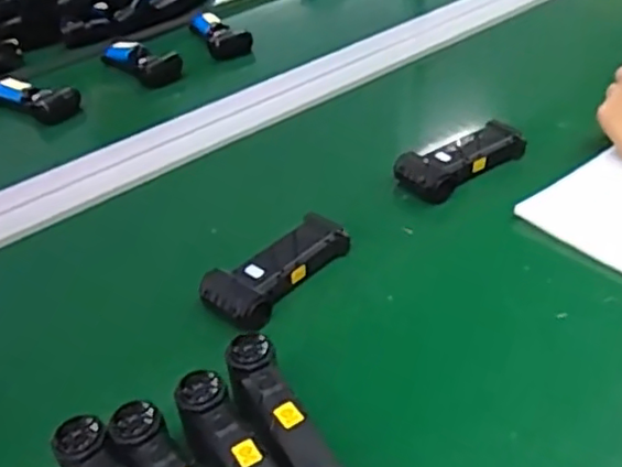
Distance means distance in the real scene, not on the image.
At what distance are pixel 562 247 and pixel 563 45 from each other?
81.17 inches

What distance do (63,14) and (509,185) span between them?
0.840 m

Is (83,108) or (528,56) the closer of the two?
(83,108)

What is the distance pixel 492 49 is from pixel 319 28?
1.126 metres

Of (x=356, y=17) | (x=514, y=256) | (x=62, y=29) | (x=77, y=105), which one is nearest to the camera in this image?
(x=514, y=256)

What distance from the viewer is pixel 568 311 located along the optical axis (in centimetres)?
63.3

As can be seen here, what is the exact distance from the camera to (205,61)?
116.0cm

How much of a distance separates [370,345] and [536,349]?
0.458 ft

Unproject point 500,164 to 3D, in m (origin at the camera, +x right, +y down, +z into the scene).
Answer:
(0.223, -0.081, 0.846)

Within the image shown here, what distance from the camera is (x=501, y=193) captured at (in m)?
0.801

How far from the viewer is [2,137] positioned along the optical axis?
3.493 ft

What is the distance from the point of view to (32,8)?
1213mm

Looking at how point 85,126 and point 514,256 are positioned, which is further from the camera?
point 85,126

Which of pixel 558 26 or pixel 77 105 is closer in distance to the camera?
pixel 77 105

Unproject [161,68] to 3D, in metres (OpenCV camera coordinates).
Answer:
(-0.231, -0.254, 1.107)

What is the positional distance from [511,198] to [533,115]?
81.05 inches

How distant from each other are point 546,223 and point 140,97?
676 mm

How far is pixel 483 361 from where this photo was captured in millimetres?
600

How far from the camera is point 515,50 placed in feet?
8.265

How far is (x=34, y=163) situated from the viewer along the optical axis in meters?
1.063

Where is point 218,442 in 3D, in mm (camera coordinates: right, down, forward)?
(-64, 143, 491)

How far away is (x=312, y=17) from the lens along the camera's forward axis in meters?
1.540

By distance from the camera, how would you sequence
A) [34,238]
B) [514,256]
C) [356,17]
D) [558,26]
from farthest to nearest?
1. [558,26]
2. [356,17]
3. [34,238]
4. [514,256]
